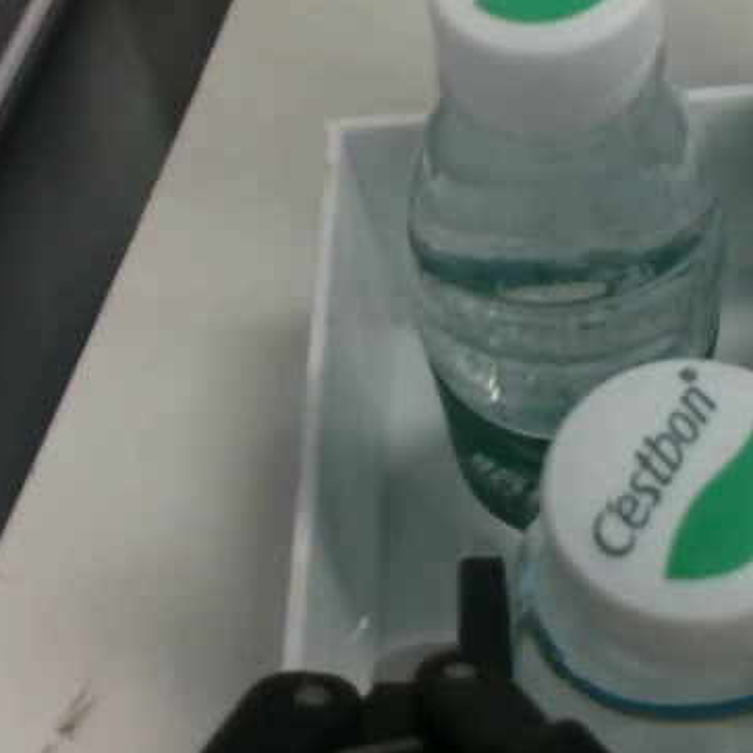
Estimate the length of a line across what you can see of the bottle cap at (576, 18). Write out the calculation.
Actual size ≈ 3.1 cm
Opposite edges: (434, 18), (660, 18)
Size in the image = 660 - 434 = 226 px
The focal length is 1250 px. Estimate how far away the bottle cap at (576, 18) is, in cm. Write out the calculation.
Distance = focal length · actual size / size in the image = 1250 · 3.1 / 226 = 17.1 cm
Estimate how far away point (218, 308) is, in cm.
38.9
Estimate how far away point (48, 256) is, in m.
0.729
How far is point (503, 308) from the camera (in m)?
0.212
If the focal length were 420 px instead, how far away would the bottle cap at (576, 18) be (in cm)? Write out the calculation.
Distance = focal length · actual size / size in the image = 420 · 3.1 / 226 = 5.8 cm
